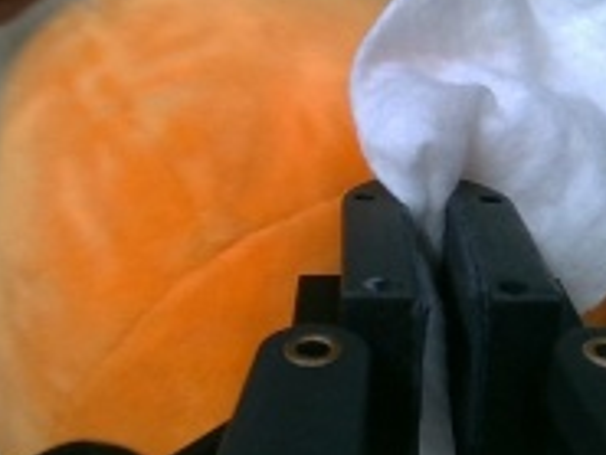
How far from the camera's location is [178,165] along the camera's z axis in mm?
123

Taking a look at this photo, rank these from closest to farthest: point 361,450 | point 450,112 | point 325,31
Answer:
point 361,450
point 450,112
point 325,31

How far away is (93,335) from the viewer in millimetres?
98

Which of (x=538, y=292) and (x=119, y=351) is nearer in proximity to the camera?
(x=538, y=292)

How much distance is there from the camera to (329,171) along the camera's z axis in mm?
99

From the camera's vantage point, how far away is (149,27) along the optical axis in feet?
0.45

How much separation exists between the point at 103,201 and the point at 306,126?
0.146ft

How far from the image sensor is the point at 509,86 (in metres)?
0.10

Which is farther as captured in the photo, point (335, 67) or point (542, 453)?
point (335, 67)

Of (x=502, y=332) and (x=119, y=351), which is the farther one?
(x=119, y=351)

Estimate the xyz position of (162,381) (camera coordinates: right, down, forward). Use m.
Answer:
(-0.018, 0.020, 0.097)

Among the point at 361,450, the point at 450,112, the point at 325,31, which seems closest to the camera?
the point at 361,450

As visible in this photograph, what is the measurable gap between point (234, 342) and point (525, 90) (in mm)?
52

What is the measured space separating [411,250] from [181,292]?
3.3cm

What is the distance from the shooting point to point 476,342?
2.90 inches

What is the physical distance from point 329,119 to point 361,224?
1.9 centimetres

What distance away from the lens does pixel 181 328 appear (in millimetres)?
96

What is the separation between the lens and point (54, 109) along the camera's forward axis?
13.6 cm

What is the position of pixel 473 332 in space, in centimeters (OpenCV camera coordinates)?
(1.8, 1.1, 7.5)

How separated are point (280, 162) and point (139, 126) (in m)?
0.04

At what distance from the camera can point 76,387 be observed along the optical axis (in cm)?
9.9

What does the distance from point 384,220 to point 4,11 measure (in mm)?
176

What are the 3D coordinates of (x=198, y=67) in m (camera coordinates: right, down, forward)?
(-0.019, -0.029, 0.129)
